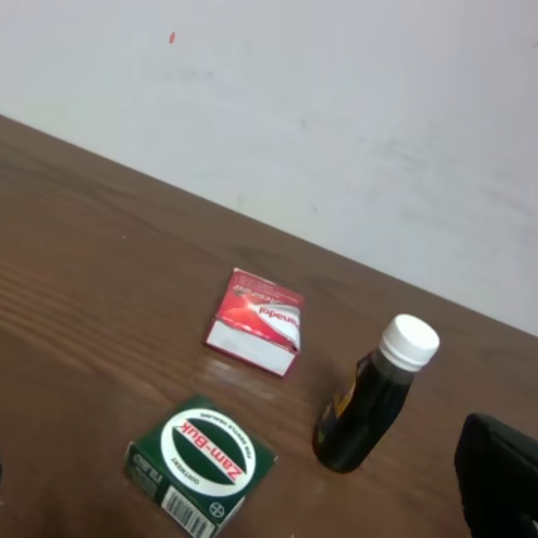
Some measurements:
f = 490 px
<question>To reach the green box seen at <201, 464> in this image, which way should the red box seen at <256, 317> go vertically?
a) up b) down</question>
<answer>b</answer>
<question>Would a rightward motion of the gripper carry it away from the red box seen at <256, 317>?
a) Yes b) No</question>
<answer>b</answer>
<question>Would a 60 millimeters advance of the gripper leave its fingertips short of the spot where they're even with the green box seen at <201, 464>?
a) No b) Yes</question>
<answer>b</answer>
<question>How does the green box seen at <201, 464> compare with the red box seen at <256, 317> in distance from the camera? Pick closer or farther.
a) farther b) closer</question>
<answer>b</answer>
